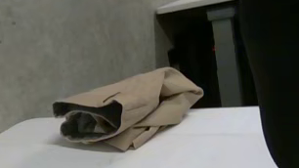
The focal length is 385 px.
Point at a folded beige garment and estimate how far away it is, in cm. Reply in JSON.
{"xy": [123, 108], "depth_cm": 60.9}
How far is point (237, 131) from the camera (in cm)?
60.7
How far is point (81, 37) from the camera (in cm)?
125.0
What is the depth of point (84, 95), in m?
0.68
